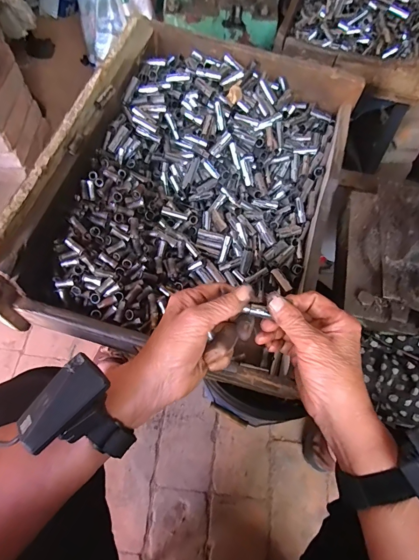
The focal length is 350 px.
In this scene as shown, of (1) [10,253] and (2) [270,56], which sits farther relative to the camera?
(2) [270,56]

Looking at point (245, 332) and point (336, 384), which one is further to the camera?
point (245, 332)

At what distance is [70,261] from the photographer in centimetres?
41.4

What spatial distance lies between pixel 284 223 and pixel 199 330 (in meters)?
0.27

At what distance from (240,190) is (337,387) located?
33.2cm

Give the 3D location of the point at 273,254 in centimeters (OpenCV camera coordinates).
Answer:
(8.7, -3.4, 48.0)

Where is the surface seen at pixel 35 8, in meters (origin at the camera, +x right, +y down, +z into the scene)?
(-0.724, -1.125, 1.473)

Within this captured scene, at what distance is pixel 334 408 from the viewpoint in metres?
0.29

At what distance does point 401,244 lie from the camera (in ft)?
1.48

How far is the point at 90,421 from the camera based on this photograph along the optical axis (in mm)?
253

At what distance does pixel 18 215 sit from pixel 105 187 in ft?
0.38

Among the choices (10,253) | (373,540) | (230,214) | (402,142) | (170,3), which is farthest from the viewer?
(402,142)

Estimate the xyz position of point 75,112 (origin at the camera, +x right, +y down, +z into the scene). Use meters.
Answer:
(-0.166, -0.206, 0.433)

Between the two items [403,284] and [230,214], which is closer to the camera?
[403,284]

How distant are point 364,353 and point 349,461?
0.597ft

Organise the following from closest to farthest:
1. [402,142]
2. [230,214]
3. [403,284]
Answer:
[403,284] → [230,214] → [402,142]

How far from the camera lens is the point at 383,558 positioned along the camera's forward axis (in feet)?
0.83

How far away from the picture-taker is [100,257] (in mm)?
423

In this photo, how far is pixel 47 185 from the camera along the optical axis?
397 mm

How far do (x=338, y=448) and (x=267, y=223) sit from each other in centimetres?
30.3

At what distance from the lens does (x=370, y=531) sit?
26.5 centimetres

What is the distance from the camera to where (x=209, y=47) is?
575mm

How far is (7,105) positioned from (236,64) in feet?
2.40
